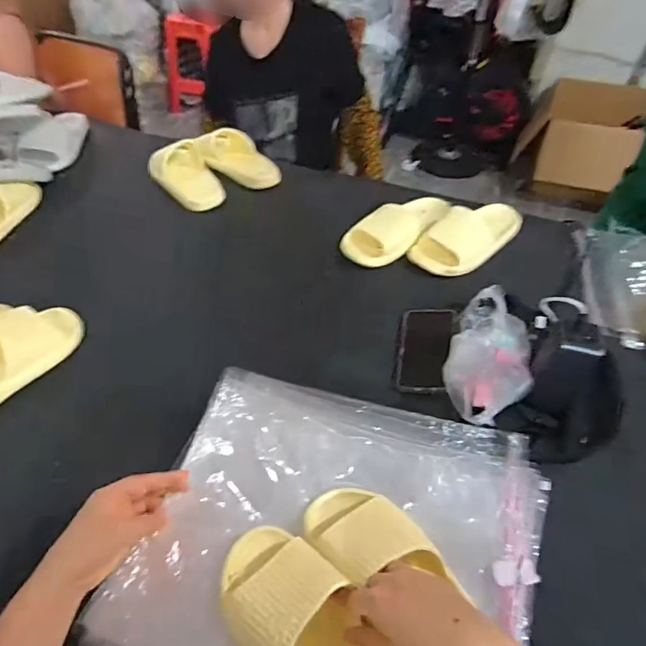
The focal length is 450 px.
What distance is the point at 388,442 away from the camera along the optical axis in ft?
1.718

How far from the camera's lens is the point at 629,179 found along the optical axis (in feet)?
3.583

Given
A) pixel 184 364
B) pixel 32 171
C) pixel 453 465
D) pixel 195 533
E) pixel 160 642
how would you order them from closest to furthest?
pixel 160 642 → pixel 195 533 → pixel 453 465 → pixel 184 364 → pixel 32 171

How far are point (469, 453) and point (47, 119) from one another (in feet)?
3.762

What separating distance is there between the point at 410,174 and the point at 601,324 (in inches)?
84.78

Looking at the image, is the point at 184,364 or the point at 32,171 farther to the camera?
the point at 32,171

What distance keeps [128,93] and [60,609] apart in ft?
5.931

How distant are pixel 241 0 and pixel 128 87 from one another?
2.024 ft

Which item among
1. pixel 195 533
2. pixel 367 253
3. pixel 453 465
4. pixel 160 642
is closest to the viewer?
pixel 160 642

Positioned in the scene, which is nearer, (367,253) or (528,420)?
(528,420)

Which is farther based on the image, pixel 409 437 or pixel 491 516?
pixel 409 437

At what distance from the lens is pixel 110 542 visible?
0.396m

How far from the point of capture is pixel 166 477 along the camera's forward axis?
1.475 ft

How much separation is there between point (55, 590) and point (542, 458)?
21.43 inches

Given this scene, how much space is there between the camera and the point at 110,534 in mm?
398

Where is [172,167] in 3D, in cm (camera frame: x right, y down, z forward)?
(-31.8, -31.7, 98.7)

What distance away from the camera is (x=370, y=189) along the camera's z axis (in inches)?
43.56

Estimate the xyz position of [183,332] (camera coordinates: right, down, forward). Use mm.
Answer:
(-228, 20, 728)

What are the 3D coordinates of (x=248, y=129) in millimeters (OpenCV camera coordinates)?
(-209, -521, 1322)

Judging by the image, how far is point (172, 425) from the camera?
2.312 ft

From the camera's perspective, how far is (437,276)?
804mm

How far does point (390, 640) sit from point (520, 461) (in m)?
0.266

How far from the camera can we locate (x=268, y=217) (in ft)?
3.057
